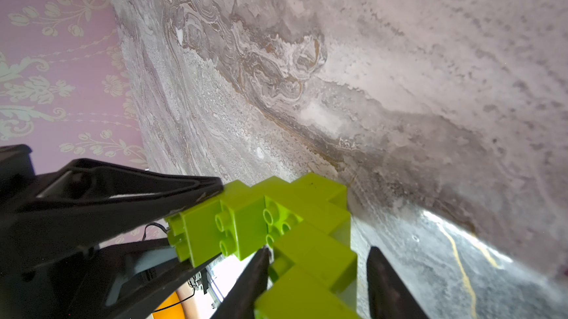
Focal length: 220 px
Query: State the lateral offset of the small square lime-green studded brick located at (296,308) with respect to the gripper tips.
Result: 0.7 cm left
